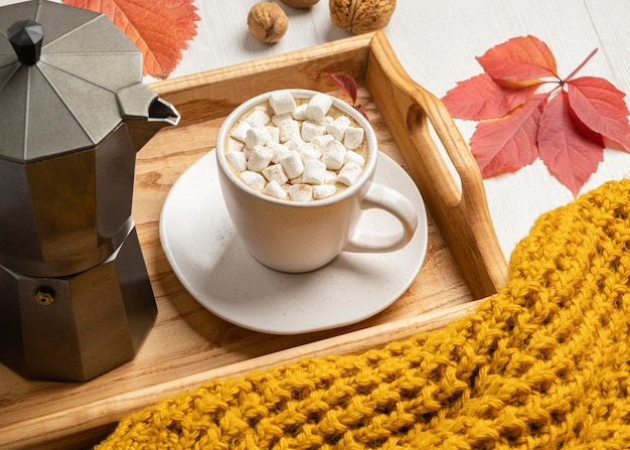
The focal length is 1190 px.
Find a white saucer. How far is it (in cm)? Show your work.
Pixel: (273, 289)
Opposite edges: (162, 245), (414, 277)
Size in the image = sqrt((414 - 162)**2 + (277 - 245)**2) = 254 px
Actual size ~ 14.6 cm
Distance = focal length * actual size / size in the image = 1190 * 14.6 / 254 = 68.4 cm
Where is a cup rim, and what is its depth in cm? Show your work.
Pixel: (301, 96)
Opposite edges: (216, 140), (377, 156)
Size in the image = sqrt((377 - 216)**2 + (156 - 140)**2) = 162 px
Actual size ~ 8.9 cm
Distance = focal length * actual size / size in the image = 1190 * 8.9 / 162 = 65.4 cm
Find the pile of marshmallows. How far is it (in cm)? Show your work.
Pixel: (296, 149)
Opposite edges: (227, 145), (364, 158)
Size in the image = sqrt((364 - 227)**2 + (158 - 145)**2) = 138 px
Actual size ~ 7.4 cm
Distance = focal length * actual size / size in the image = 1190 * 7.4 / 138 = 63.8 cm
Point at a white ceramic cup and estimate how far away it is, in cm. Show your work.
Pixel: (310, 219)
Opposite edges: (221, 189), (415, 230)
Size in the image = sqrt((415 - 221)**2 + (230 - 189)**2) = 198 px
Actual size ~ 10.8 cm
Distance = focal length * actual size / size in the image = 1190 * 10.8 / 198 = 64.9 cm
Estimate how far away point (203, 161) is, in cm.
72.9
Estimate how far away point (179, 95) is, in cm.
74.3
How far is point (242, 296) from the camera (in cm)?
67.8
